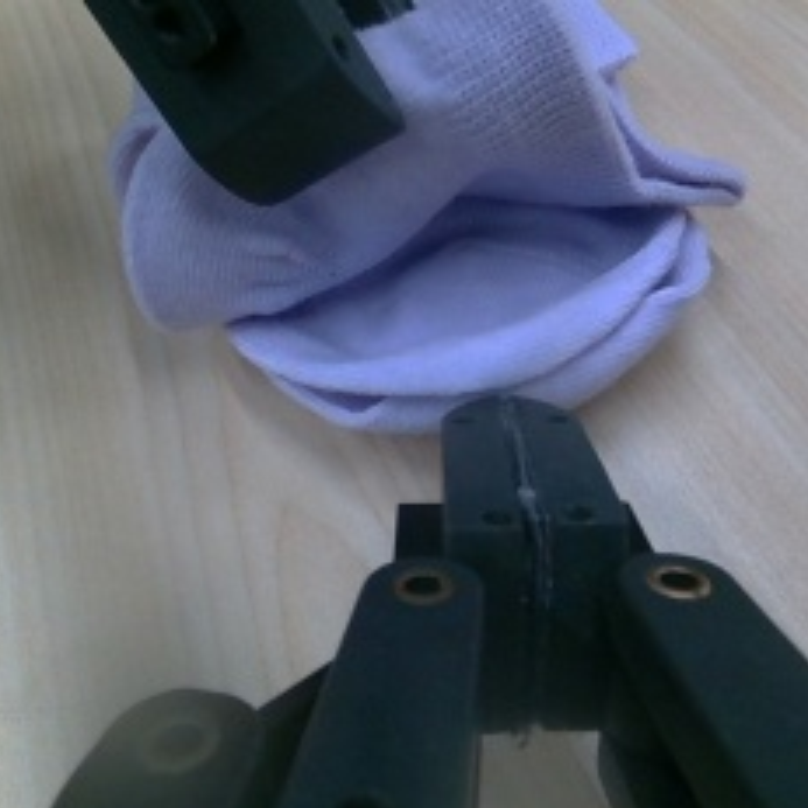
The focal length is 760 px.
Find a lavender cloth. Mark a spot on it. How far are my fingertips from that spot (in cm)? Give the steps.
Where the fingertips would meet: at (496, 463), depth ≈ 11.2 cm
Lavender cloth: at (480, 267), depth ≈ 12.6 cm
Ahead = object depth − fingertip depth = 12.6 − 11.2 = 1.4 cm
Right of the fingertips ≈ -0.1 cm
Down from the fingertips ≈ -3.2 cm
Straight-line distance = √(ahead² + right² + down²) = √(1.4² + (-0.1)² + (-3.2)²) = 3.5 cm
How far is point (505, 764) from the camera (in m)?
0.09
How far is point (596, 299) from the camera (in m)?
0.11
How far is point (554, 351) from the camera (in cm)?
10.5
